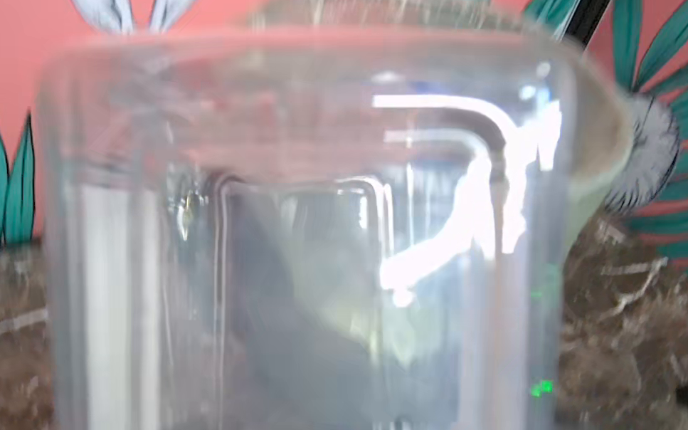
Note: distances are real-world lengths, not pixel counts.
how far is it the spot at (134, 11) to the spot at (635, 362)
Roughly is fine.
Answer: roughly 65 centimetres
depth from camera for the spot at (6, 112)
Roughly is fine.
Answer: roughly 47 centimetres
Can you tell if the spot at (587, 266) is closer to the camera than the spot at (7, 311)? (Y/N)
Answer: N
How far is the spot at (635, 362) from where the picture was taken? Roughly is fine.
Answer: roughly 56 centimetres
